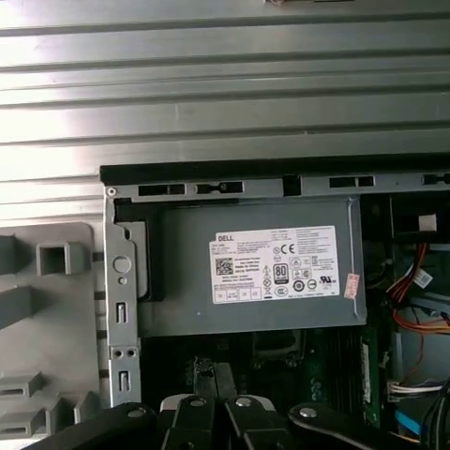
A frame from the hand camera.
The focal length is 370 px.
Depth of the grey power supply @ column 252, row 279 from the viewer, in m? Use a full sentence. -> The grey power supply @ column 252, row 279 has a depth from the camera of 0.224 m.
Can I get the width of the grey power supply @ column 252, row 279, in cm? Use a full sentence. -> The estimated width of the grey power supply @ column 252, row 279 is 7.8 cm.
